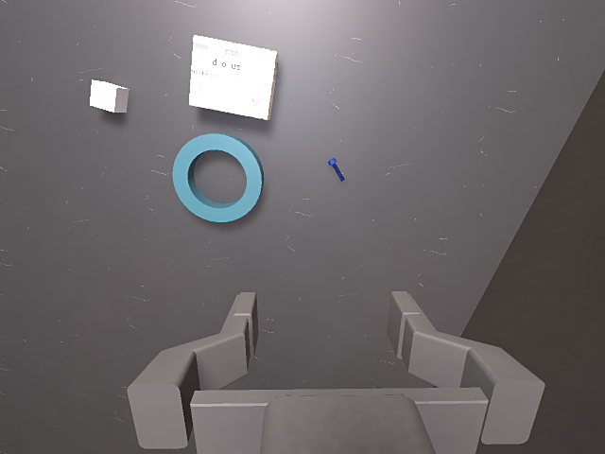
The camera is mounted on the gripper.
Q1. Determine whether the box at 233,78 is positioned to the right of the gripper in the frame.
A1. Nope.

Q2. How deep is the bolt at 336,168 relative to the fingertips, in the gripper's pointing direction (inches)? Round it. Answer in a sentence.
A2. The forward offset of the bolt at 336,168 from the gripper's fingertips along the tool axis is 12 in.

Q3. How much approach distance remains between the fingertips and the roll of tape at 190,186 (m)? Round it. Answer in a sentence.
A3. The axial distance from the jaws to the roll of tape at 190,186 is 0.29 m.

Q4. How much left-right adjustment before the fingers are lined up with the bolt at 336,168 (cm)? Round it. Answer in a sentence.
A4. For the fingers to line up with the bolt at 336,168, the hand should shift 4 cm right.

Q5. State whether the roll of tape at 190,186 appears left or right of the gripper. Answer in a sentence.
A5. The roll of tape at 190,186 lies to the gripper's left.

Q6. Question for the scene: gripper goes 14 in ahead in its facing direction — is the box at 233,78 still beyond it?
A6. Nope.

